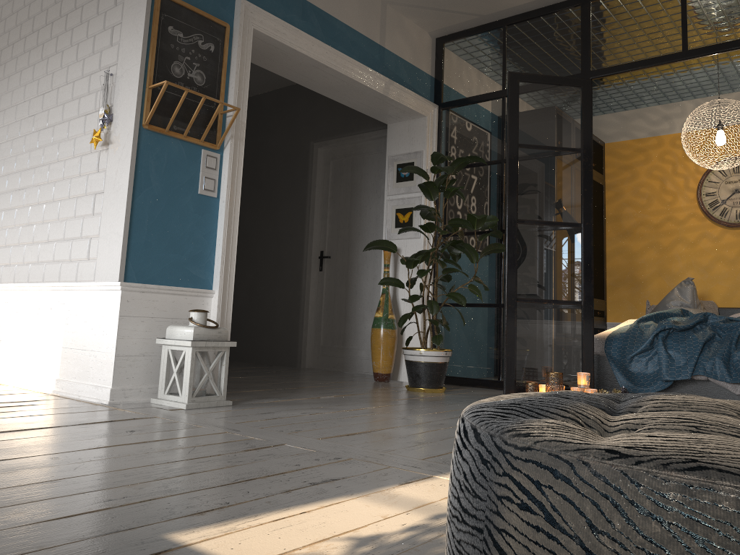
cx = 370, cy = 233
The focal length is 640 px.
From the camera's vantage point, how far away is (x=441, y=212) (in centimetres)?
540

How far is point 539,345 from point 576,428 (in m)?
3.97

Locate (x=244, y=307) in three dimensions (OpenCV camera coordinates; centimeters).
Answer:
(-136, 80, 693)

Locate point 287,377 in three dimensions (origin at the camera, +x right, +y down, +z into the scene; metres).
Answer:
(-0.66, 1.15, 5.12)

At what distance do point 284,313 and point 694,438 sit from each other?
613cm

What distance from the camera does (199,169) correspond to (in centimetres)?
361

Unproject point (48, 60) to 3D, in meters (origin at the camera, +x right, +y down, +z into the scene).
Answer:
(-2.05, -1.10, 4.07)

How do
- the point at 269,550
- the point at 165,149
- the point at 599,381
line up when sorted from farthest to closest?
the point at 599,381, the point at 165,149, the point at 269,550

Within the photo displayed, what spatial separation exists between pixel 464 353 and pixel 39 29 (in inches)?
151

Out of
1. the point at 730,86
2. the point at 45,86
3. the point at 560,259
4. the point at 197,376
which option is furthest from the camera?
the point at 730,86

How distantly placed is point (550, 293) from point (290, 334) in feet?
9.57

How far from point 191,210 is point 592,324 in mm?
2820

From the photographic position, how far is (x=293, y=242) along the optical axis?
661 centimetres

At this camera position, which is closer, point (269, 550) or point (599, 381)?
point (269, 550)

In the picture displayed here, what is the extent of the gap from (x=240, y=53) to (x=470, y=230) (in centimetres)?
205

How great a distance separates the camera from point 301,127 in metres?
6.77

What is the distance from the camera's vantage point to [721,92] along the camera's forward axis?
6566 mm

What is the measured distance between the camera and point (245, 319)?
6.90 m

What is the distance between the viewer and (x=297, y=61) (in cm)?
442

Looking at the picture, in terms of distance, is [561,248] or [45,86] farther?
[561,248]

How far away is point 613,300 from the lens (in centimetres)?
702

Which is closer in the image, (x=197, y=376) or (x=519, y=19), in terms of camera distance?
(x=197, y=376)

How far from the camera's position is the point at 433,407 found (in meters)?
3.58
